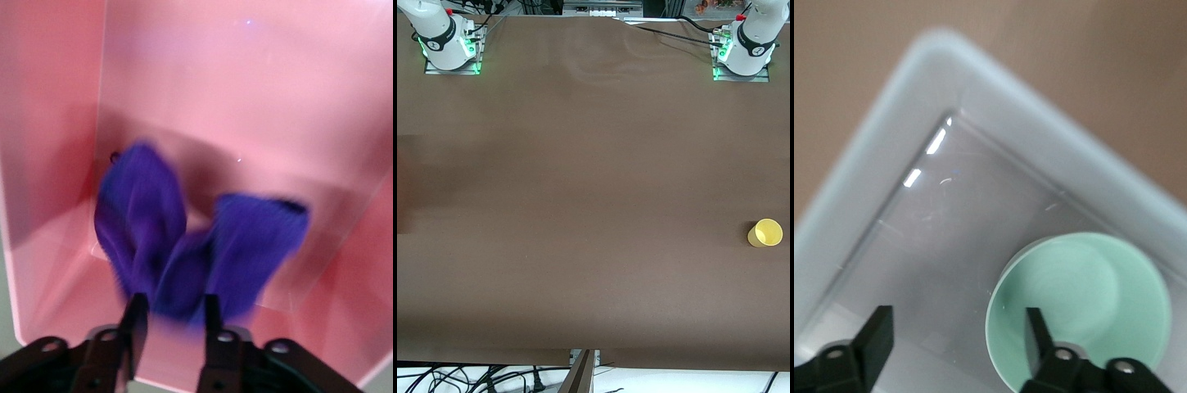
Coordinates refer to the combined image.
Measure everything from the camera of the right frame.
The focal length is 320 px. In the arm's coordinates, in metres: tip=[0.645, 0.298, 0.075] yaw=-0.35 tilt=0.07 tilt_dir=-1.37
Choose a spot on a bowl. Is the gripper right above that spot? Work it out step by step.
Bowl: pixel (1087, 303)
Where the gripper would land: (961, 266)
Offset right in the image ≈ 0.097 m
Offset up in the image ≈ -0.034 m
Image right, in the arm's axes = (cos(yaw), sin(yaw)) = (cos(-0.35), sin(-0.35)) = (0.939, -0.343)
Image up, in the arm's axes = (-sin(yaw), cos(yaw)) = (0.343, 0.939)
Move = offset right × image right + offset up × image up = 0.097 × (0.939, -0.343) + (-0.034) × (0.343, 0.939) = (0.079, -0.065) m
Target = tip + move = (0.645, 0.298) + (0.079, -0.065) = (0.724, 0.233) m
Length of the move = √(0.079² + (-0.065)²) = 0.102 m
Lined up (within 0.02 m)? 0.102 ≥ 0.02, so no
